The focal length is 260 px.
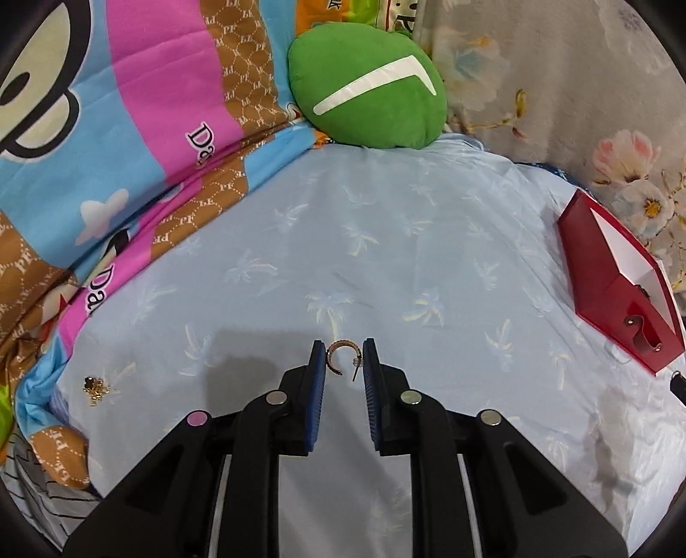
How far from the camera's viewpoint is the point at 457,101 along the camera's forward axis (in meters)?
0.468

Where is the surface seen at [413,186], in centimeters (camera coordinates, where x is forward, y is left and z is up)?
(36.6, -10.5, 13.6)

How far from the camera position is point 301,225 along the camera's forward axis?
0.279 metres

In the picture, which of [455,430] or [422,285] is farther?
[422,285]

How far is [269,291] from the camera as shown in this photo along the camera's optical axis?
0.732 feet

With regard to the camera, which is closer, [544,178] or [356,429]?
[356,429]

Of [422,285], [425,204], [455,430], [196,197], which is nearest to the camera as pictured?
[455,430]

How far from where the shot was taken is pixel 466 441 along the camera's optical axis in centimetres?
6.1

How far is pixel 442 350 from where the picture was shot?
206 mm

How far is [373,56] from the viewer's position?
344 millimetres

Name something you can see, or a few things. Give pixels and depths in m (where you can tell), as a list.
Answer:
- pale blue bedsheet (386, 241): 0.280 m
- gold hoop earring (339, 355)
- colourful monkey-print blanket (107, 142)
- green round cushion (369, 86): 0.362 m

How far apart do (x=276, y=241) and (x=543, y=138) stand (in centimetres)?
61.7

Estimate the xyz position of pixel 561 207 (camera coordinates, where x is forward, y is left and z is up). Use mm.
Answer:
(406, -470, 152)

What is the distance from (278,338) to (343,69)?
418 millimetres

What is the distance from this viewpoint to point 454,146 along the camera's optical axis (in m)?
0.484

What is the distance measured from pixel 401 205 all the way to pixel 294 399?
11.80 inches

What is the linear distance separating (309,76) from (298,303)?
1.209ft

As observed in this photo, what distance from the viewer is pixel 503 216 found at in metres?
0.356
